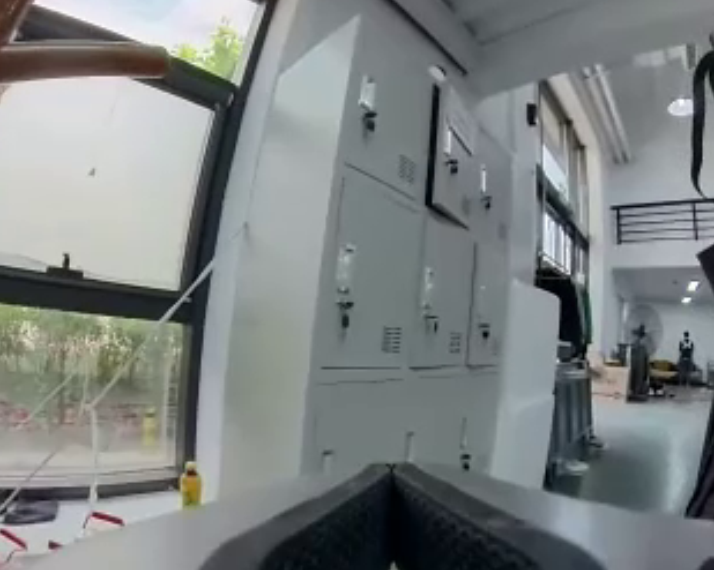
How far are the spot at (255, 171) and the spot at (368, 319) from each other in feet? Answer: 2.0
Any idea how far the spot at (511, 171) is from the spot at (645, 428) in feet? Answer: 9.6
Tell me if the spot at (578, 201) is farther away than the spot at (645, 428). Answer: Yes
Find the depth of the spot at (511, 171). Report lengths in feet. Answer: 4.4
distance camera the spot at (474, 199)
Report lengths in feet. Answer: 3.7
What's the camera's distance to the spot at (255, 171) in feet? Answer: 3.4
Quick check: how far is the spot at (474, 199) from the spot at (578, 201) in feet? Answer: 16.5
